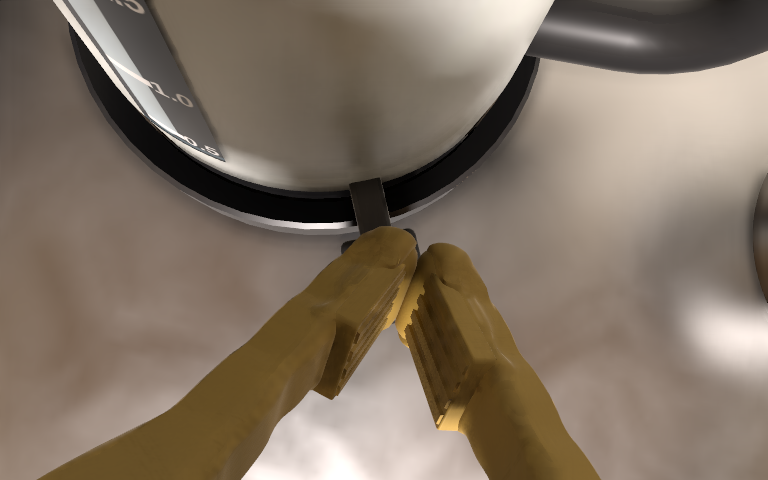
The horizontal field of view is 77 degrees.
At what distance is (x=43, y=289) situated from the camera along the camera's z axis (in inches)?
7.32

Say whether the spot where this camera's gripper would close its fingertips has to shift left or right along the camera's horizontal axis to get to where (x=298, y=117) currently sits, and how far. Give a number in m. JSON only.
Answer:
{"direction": "left", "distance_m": 0.026}

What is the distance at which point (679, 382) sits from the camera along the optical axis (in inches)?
8.20

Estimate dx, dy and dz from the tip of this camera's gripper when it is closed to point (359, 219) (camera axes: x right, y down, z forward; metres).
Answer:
(-0.014, -0.017, 0.025)

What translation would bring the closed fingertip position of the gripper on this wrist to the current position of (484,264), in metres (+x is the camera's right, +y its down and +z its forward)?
(0.036, 0.000, 0.069)

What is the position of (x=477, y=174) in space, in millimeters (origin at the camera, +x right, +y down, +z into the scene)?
(40, -28, 208)

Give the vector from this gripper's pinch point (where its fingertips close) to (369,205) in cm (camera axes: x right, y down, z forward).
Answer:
(-1.1, -2.2, 2.6)

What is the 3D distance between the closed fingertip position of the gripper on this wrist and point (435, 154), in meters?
0.052

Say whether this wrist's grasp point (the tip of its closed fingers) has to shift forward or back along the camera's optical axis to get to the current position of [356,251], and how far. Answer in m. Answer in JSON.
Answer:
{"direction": "back", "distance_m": 0.018}

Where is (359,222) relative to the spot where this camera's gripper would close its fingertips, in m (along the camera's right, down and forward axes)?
(-0.014, -0.016, 0.025)

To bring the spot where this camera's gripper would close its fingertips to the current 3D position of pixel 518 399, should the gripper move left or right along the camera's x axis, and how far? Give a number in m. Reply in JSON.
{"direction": "right", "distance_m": 0.019}

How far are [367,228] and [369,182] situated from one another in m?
0.015

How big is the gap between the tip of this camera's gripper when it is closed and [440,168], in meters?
0.067

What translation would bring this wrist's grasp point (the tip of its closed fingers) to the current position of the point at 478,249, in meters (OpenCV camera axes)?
(0.034, -0.006, 0.070)

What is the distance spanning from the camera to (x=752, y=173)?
0.221 m

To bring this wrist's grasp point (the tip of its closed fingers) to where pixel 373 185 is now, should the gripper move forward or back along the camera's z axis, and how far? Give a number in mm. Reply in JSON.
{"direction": "forward", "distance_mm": 26}

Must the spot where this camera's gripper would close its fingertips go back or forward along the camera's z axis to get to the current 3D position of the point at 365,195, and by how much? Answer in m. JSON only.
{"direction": "forward", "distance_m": 0.026}

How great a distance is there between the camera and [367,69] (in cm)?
9.4

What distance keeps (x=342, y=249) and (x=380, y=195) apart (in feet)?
0.072
